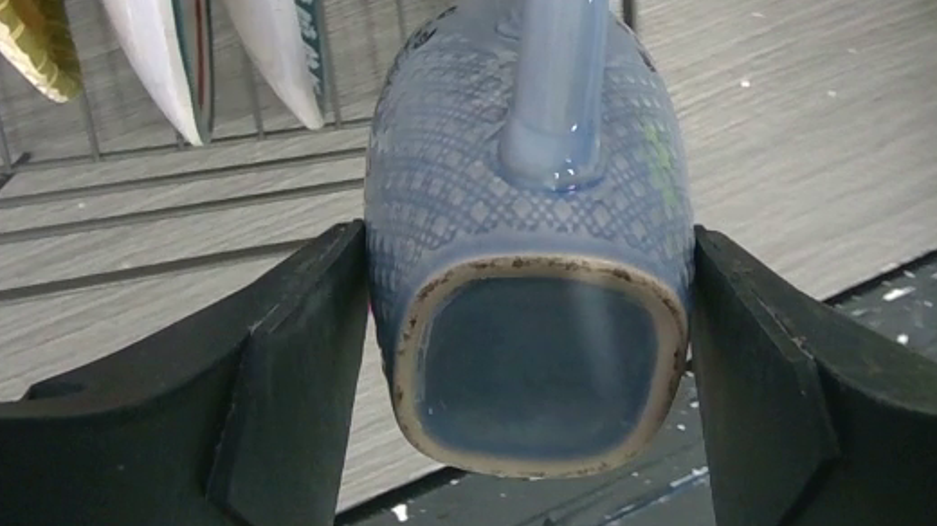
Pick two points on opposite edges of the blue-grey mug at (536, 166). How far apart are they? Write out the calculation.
Physical size ≈ 5.5 cm
Endpoints: (368, 178), (681, 157)
Size in pixels = √((681 − 368)² + (178 − 157)²) = 314 px
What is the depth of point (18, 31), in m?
0.170
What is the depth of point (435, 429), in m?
0.124
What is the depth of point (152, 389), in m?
0.072
